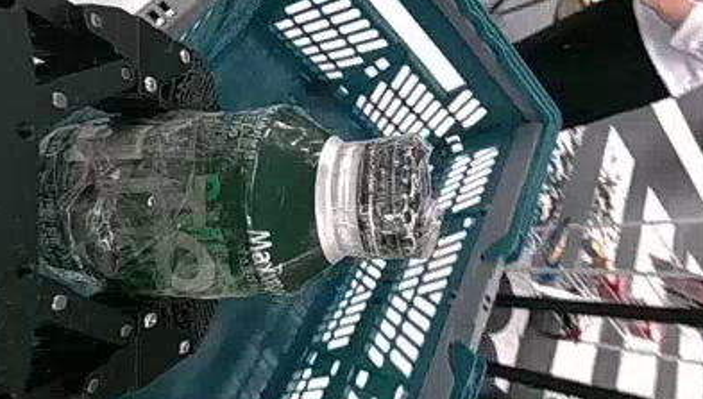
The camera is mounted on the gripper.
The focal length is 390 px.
distance camera the point at <585, 328>
(A) 1.2 m (B) 5.2 m (C) 2.4 m (D) 0.5 m
Answer: C
Check whether the distance from the camera to the point at <678, 315> exceeds 0.9 m.
(A) Yes (B) No
Answer: A
Measure the straight-line distance from the point at <265, 54> to the point at <641, 219>.
(A) 3.7 m (B) 6.3 m
Answer: A
